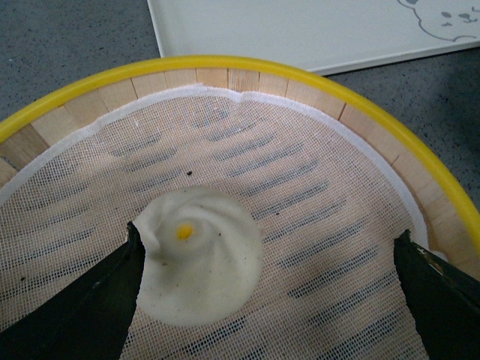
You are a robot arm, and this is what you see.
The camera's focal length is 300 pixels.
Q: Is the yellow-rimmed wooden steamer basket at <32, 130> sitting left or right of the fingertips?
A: Left.
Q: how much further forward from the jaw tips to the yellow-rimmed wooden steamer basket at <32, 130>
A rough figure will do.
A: About 6 cm along the axis.
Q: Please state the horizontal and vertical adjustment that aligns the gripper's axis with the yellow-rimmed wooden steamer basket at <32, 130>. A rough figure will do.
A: Shift 11 cm left and 2 cm up.
